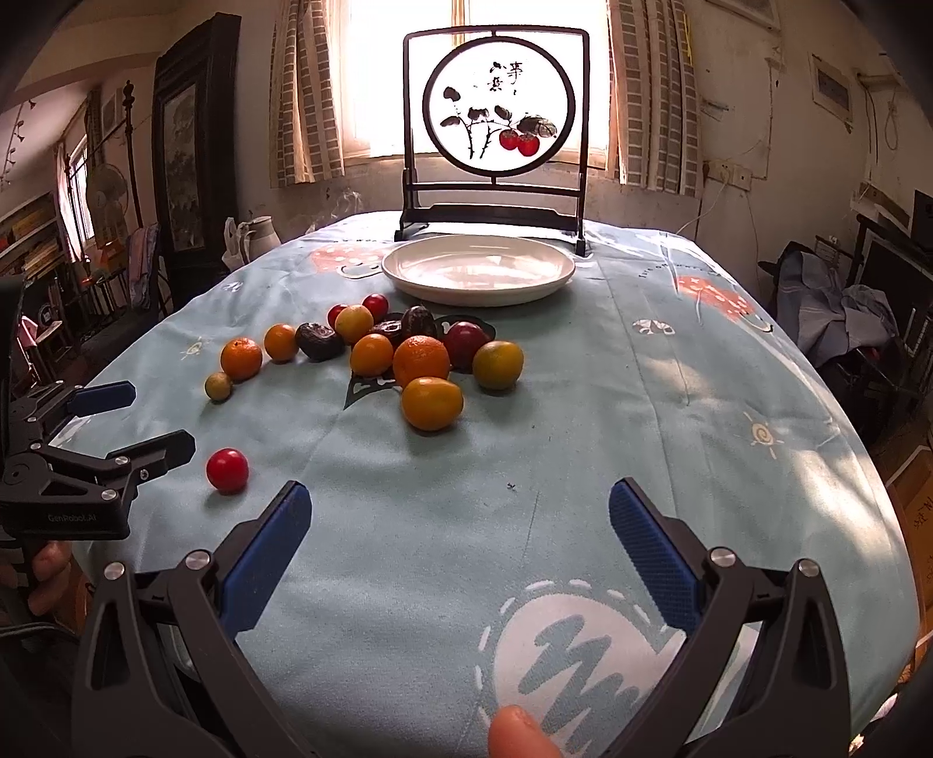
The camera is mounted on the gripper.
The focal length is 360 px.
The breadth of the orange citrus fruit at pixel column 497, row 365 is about 3.9 centimetres.
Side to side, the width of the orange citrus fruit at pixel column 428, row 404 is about 4.2 centimetres.
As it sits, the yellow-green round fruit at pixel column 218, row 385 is 2.6 centimetres tall.
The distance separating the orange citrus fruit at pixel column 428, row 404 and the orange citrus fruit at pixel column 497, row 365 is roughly 6.6 centimetres.
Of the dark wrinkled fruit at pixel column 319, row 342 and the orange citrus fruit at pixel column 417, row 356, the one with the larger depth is the dark wrinkled fruit.
